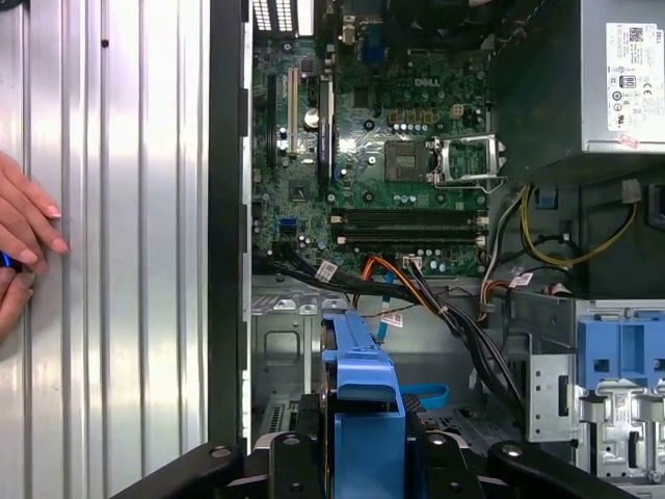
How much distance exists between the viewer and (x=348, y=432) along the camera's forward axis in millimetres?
123

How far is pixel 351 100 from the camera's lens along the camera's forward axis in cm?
42.8

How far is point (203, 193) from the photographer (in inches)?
17.41

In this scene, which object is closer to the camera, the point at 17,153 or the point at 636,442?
the point at 636,442

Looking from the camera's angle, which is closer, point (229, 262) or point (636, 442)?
point (229, 262)

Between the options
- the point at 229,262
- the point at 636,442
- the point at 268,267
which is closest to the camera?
the point at 229,262

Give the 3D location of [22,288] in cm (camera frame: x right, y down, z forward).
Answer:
(-30.5, 3.2, 40.2)

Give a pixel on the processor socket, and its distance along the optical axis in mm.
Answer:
(421,160), 428 mm

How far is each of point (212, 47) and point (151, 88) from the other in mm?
212

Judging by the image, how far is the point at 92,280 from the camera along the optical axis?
431 mm

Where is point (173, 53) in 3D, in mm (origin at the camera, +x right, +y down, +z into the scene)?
(-169, -217, 438)

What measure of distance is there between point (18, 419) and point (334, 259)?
37.0 centimetres

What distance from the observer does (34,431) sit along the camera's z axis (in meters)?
0.426

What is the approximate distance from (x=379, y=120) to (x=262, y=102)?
12.2 cm

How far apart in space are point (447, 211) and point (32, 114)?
0.447 meters

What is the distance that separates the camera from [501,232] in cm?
43.1

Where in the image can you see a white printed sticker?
(633, 64)

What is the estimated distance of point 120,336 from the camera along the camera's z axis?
43.2 centimetres

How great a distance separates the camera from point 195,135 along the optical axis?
43.7cm
